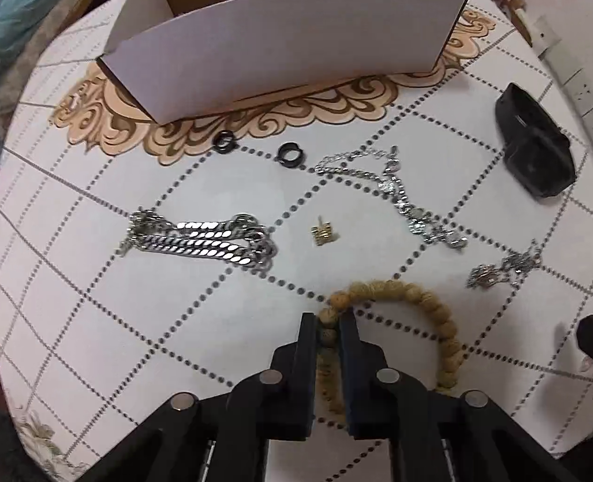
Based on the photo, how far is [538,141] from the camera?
0.102m

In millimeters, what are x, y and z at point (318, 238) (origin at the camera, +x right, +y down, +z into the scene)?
(10, -1, 133)

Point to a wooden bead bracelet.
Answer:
(421, 298)

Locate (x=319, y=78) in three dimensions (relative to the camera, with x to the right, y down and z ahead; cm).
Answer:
(1.1, -9.3, 14.5)

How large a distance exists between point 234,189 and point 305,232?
4.3 cm

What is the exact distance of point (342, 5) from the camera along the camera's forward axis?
0.308 feet

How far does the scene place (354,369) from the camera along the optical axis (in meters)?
0.083

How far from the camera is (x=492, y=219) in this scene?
0.127m

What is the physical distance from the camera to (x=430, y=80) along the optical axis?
145mm

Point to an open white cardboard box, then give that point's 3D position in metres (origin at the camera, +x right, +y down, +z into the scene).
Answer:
[285,44], at (-0.008, -0.094, 0.114)

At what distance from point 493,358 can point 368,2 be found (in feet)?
0.604

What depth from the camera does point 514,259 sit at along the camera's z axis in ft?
0.400

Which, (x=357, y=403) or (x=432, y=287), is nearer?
(x=357, y=403)

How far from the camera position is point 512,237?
0.124 m

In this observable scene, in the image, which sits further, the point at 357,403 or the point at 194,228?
the point at 194,228

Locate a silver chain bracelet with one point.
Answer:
(201, 241)

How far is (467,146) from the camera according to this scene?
13.5 centimetres

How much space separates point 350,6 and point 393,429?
0.516 ft

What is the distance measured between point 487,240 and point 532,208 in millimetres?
43

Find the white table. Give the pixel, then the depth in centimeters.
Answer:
(90,302), 13.9 centimeters
